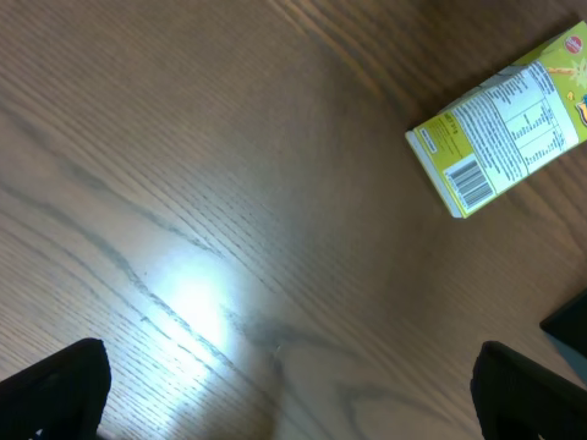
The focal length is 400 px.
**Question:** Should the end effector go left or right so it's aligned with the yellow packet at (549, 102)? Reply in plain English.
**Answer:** Relative to my fingers, the yellow packet at (549, 102) is on my right.

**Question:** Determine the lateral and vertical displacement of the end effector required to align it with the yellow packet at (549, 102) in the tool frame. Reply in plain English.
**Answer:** The sideways and vertical offset from the gripper's axis to the yellow packet at (549, 102) is 192 mm to the right and 24 mm up.

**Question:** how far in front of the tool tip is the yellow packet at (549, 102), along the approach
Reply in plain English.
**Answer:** Only counting the approach direction, the yellow packet at (549, 102) is forward of the fingertip plane by 226 mm.

